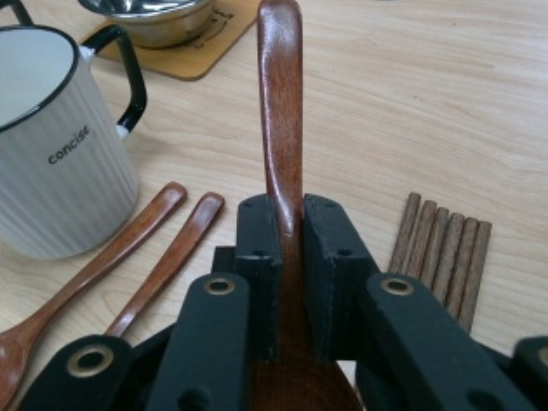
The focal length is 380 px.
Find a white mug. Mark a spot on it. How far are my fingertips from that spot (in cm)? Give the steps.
Where the fingertips would meet: pixel (284, 230), depth: about 11.2 cm
White mug: pixel (2, 131), depth: about 14.3 cm
Ahead = object depth - fingertip depth = 14.3 - 11.2 = 3.1 cm
Right of the fingertips: about -10.5 cm
Down from the fingertips: about -3.5 cm
Total distance = sqrt(ahead^2 + right^2 + down^2) = sqrt(3.1^2 + (-10.5)^2 + (-3.5)^2) = 11.5 cm
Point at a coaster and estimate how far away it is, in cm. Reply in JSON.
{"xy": [185, 61], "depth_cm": 32.0}
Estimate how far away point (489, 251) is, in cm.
20.3
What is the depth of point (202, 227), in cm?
21.9
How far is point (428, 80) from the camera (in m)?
0.289
